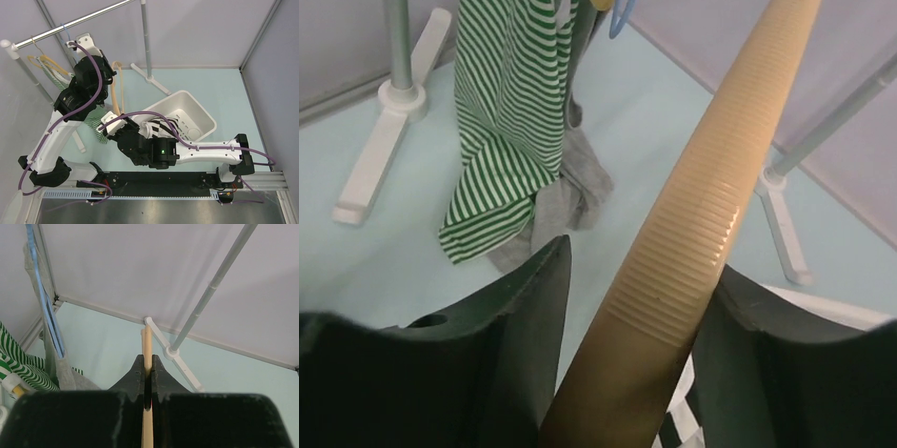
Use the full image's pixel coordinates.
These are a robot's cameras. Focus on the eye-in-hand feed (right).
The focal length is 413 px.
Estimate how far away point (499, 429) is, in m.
0.076
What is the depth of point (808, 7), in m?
0.158
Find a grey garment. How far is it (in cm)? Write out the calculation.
Pixel: (568, 195)
Opposite edges: (536, 197), (586, 229)
Apparent size = √((586 - 536)² + (229 - 197)²) = 59 px
True size ≈ 7.9 cm
Distance = focal length · true size / apparent size = 413 · 7.9 / 59 = 55.3 cm
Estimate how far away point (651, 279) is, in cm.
10.4
